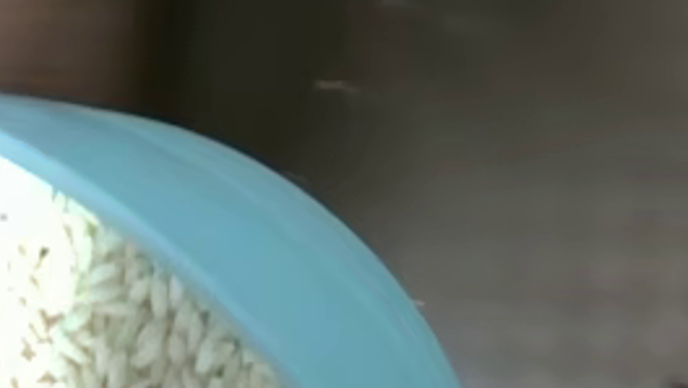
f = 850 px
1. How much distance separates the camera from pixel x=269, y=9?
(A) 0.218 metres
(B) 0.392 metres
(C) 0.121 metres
A
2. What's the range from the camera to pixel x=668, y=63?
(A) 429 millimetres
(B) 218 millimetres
B
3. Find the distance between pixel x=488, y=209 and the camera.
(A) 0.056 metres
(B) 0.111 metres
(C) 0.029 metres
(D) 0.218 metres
D
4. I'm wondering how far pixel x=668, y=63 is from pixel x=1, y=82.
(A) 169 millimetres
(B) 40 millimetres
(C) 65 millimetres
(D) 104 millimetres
A
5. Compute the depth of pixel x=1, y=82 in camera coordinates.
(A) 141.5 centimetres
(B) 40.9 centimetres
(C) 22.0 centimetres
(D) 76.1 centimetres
C
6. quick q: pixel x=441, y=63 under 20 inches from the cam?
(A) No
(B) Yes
B
